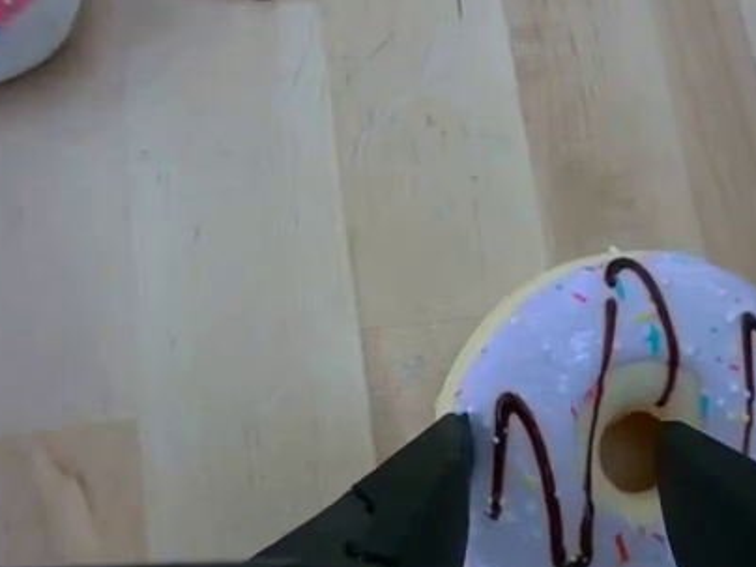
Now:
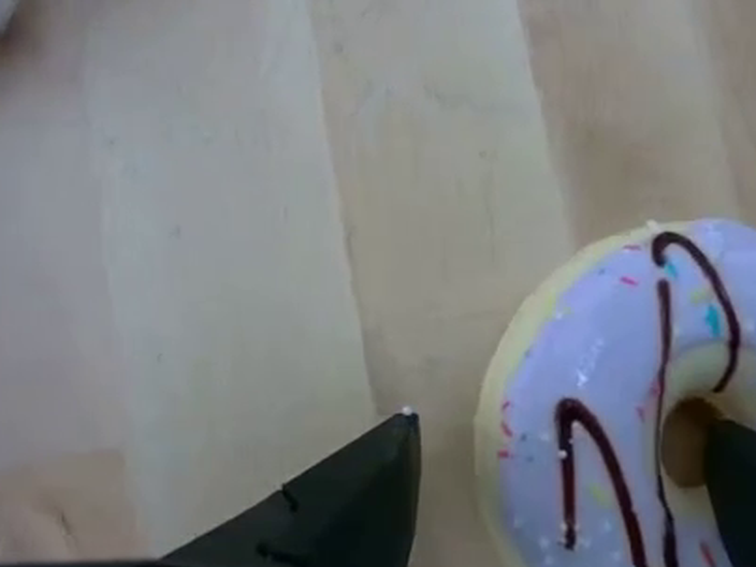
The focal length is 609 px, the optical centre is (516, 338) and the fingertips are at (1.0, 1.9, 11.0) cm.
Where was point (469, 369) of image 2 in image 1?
[443, 364]
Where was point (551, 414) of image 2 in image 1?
[492, 404]
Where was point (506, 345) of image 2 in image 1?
[470, 344]
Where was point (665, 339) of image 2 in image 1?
[606, 351]
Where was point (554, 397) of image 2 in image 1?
[498, 390]
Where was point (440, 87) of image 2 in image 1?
[439, 116]
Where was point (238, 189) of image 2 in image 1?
[253, 201]
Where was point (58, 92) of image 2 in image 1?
[103, 108]
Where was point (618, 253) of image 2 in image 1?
[577, 273]
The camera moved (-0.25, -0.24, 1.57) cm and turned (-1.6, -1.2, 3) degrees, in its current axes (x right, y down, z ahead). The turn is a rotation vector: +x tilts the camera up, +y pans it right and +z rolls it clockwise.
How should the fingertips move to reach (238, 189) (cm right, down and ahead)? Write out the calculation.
Same point in image 1: (253, 201)
Lens distortion: small
With the camera's turn undone = (253, 201) rotated by (1.6, 1.2, -3) degrees = (259, 198)
Parallax in x = 259 - 238 = 21 px
Pixels from centre = 259 - 516 = -257 px
Depth = (focal length * move right - pixels from centre * move ahead) / parallax = (609 * (-0.25) - (-257) * 1.57) / 21 = (-152.25 - (-403.49)) / 21 = 251.24 / 21 = 12.0 cm
Right of the camera = (x - centre x) * depth / focal length = (238 - 516) * 12.0 / 609 = -5.5 cm
Down from the camera = (y - centre y) * depth / focal length = (189 - 338) * 12.0 / 609 = -2.9 cm
Offset = (right, down, depth) - fingertips = (-5.5, -2.9, 12.0) - (1.0, 1.9, 11.0) = (-6.5, -4.8, 1.0) cm
Between the fingers? no
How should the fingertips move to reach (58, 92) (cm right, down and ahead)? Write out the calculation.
Same point in image 1: (103, 108)
Lens distortion: small
With the camera's turn undone = (103, 108) rotated by (1.6, 1.2, -3) degrees = (105, 113)
Parallax in x = 105 - 58 = 47 px
Pixels from centre = 105 - 516 = -411 px
Depth = (focal length * move right - pixels from centre * move ahead) / parallax = (609 * (-0.25) - (-411) * 1.57) / 47 = (-152.25 - (-645.27)) / 47 = 493.02 / 47 = 10.5 cm
Right of the camera = (x - centre x) * depth / focal length = (58 - 516) * 10.5 / 609 = -7.9 cm
Down from the camera = (y - centre y) * depth / focal length = (92 - 338) * 10.5 / 609 = -4.2 cm
Offset = (right, down, depth) - fingertips = (-7.9, -4.2, 10.5) - (1.0, 1.9, 11.0) = (-8.9, -6.1, -0.5) cm
Between the fingers? no
